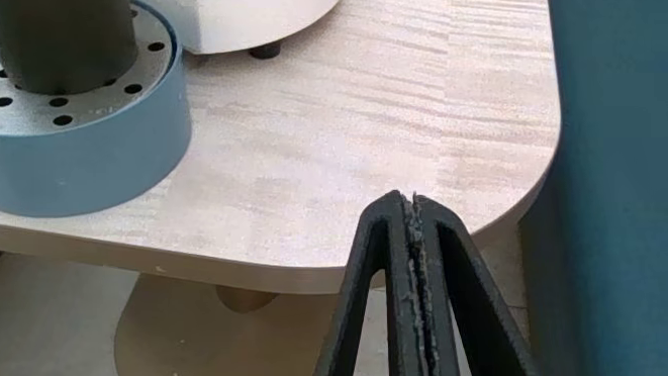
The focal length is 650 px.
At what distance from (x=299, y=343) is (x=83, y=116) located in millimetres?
835

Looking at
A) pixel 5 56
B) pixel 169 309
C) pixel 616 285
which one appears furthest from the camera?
pixel 169 309

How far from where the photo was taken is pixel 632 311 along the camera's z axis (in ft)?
2.07

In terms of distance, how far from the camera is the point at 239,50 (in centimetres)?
38.0

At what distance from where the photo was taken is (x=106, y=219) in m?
0.30

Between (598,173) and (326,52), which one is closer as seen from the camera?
(326,52)

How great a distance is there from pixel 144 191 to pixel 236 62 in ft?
0.38

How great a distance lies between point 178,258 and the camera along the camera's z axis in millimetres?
293

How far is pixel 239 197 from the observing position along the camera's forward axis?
0.32 meters

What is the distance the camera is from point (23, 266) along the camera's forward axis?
1206mm

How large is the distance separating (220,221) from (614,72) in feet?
2.58

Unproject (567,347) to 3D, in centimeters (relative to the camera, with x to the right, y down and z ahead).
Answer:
(25.3, 17.3, 68.7)

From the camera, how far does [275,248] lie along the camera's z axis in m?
0.29

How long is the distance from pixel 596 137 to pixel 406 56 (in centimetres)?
50.0

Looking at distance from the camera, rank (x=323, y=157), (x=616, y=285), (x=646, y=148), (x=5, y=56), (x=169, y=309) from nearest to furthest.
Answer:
1. (x=5, y=56)
2. (x=323, y=157)
3. (x=616, y=285)
4. (x=646, y=148)
5. (x=169, y=309)

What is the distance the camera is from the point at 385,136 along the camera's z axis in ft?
1.16

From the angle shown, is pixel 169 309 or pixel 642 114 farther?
pixel 169 309

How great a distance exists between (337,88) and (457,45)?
0.308 ft

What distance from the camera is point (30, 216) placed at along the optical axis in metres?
0.29

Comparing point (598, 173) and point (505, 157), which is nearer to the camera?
point (505, 157)

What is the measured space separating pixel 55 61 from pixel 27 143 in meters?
0.04

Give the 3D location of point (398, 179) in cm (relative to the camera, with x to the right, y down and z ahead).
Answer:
(3.2, -0.4, 33.0)

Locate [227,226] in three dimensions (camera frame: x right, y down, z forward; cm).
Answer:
(-4.9, 1.8, 30.2)
